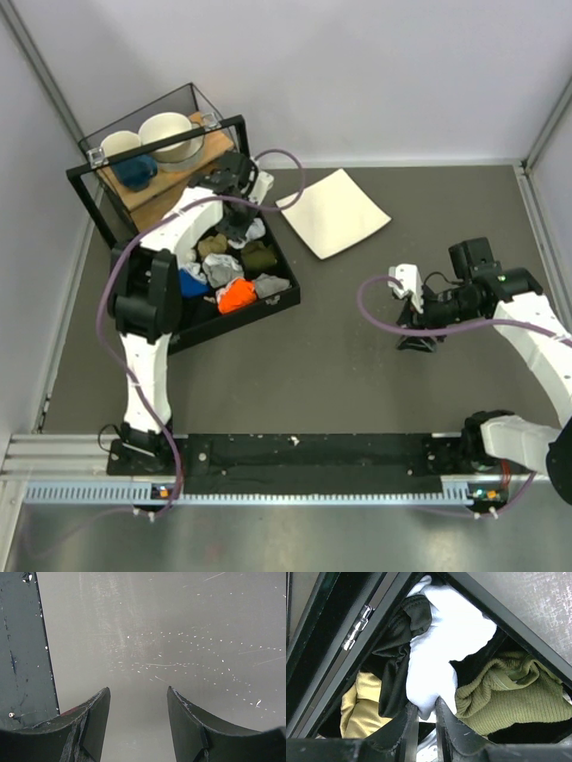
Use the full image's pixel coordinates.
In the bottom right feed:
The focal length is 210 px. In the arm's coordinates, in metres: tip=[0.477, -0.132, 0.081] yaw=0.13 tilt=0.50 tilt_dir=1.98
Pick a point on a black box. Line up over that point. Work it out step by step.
Black box: pixel (385, 612)
Where the gripper would land: (426, 703)
Offset right in the image: about -0.020 m
Offset up in the image: about 0.064 m
Image right, in the arm's axes = (cos(yaw), sin(yaw)) = (cos(0.13), sin(0.13)) = (0.992, 0.130)
Image up, in the arm's axes = (-sin(yaw), cos(yaw)) = (-0.130, 0.992)
Move = offset right * image right + offset up * image up = -0.020 * (0.992, 0.130) + 0.064 * (-0.130, 0.992) = (-0.028, 0.061) m
Goal = tip + move = (0.477, -0.132) + (-0.028, 0.061) = (0.449, -0.071) m
Length of the move = sqrt((-0.028)^2 + 0.061^2) = 0.067 m
Lined up to begin with (within 0.02 m)? 0.067 >= 0.02, so no
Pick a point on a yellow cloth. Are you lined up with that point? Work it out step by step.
Yellow cloth: pixel (360, 706)
Where the gripper would land: (426, 703)
Offset right in the image: about -0.061 m
Offset up in the image: about -0.019 m
Image right, in the arm's axes = (cos(yaw), sin(yaw)) = (cos(0.13), sin(0.13)) = (0.992, 0.130)
Image up, in the arm's axes = (-sin(yaw), cos(yaw)) = (-0.130, 0.992)
Move = offset right * image right + offset up * image up = -0.061 * (0.992, 0.130) + (-0.019) * (-0.130, 0.992) = (-0.058, -0.027) m
Goal = tip + move = (0.477, -0.132) + (-0.058, -0.027) = (0.419, -0.159) m
Length of the move = sqrt((-0.058)^2 + (-0.027)^2) = 0.064 m
Lined up (within 0.02 m)? 0.064 >= 0.02, so no
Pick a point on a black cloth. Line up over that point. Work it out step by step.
Black cloth: pixel (394, 660)
Where the gripper would land: (426, 703)
Offset right in the image: about -0.022 m
Offset up in the image: about 0.030 m
Image right, in the arm's axes = (cos(yaw), sin(yaw)) = (cos(0.13), sin(0.13)) = (0.992, 0.130)
Image up, in the arm's axes = (-sin(yaw), cos(yaw)) = (-0.130, 0.992)
Move = offset right * image right + offset up * image up = -0.022 * (0.992, 0.130) + 0.030 * (-0.130, 0.992) = (-0.026, 0.027) m
Goal = tip + move = (0.477, -0.132) + (-0.026, 0.027) = (0.451, -0.105) m
Length of the move = sqrt((-0.026)^2 + 0.027^2) = 0.037 m
Lined up to begin with (within 0.02 m)? 0.037 >= 0.02, so no
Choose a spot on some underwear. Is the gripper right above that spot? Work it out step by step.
Underwear: pixel (439, 644)
Where the gripper would land: (426, 703)
Offset right in the image: about 0.009 m
Offset up in the image: about 0.044 m
Image right, in the arm's axes = (cos(yaw), sin(yaw)) = (cos(0.13), sin(0.13)) = (0.992, 0.130)
Image up, in the arm's axes = (-sin(yaw), cos(yaw)) = (-0.130, 0.992)
Move = offset right * image right + offset up * image up = 0.009 * (0.992, 0.130) + 0.044 * (-0.130, 0.992) = (0.003, 0.045) m
Goal = tip + move = (0.477, -0.132) + (0.003, 0.045) = (0.480, -0.087) m
Length of the move = sqrt(0.003^2 + 0.045^2) = 0.045 m
Lined up (within 0.02 m)? 0.045 >= 0.02, so no
